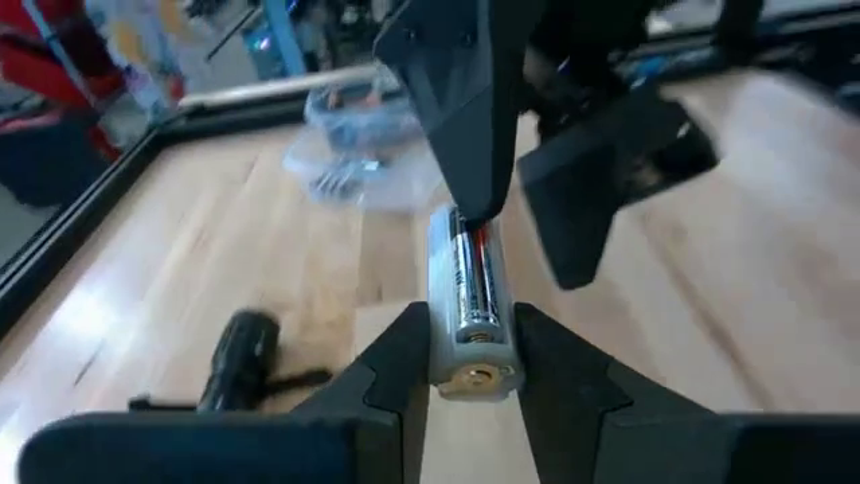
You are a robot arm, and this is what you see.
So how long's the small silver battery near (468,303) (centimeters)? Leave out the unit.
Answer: 3.9
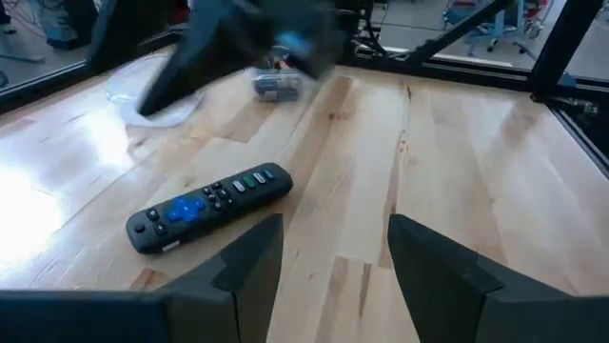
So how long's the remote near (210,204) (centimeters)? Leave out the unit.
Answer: 13.9
